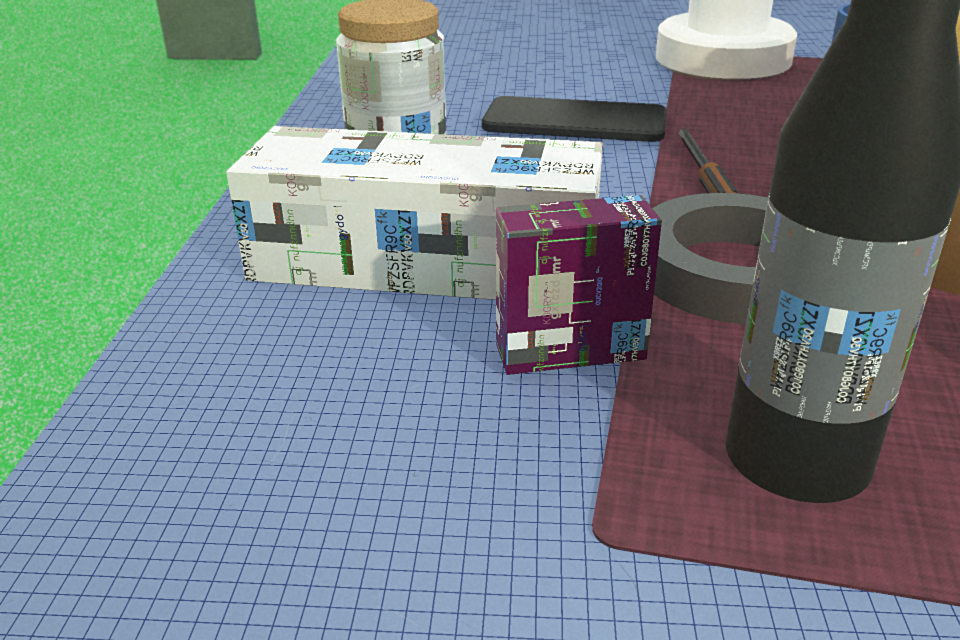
Q1. Tell me how far into the scene the box at column 575, row 282 sits, measured from the camera. (Unit: inches) Round it. Digits only.
A1. 16

Q2. Tell me how far into the scene the phone at column 576, row 118 sits, measured from the camera. (Unit: inches) Round it. Digits only.
A2. 28

Q3. Tell me how far into the scene the surface at column 782, row 271 sits, measured from the camera. (Unit: inches) Round it. Digits only.
A3. 12

Q4. Tell me how far into the scene the surface at column 717, row 112 sits, measured from the camera. (Unit: inches) Round it. Digits only.
A4. 29

Q5. Tell me how far into the scene the jar at column 392, row 67 sits, measured from the camera. (Unit: inches) Round it. Digits only.
A5. 23

Q6. Tell me how far into the scene the surface at column 477, row 131 sits, measured from the camera. (Unit: inches) Round it. Digits only.
A6. 28

Q7. Say how far the box at column 575, row 282 is from the phone at column 576, row 118. (Unit: inches) Round it. Digits only.
A7. 13

Q8. How much distance separates the camera from the surface at column 582, row 308? (Unit: inches) Round it. Digits only.
A8. 16

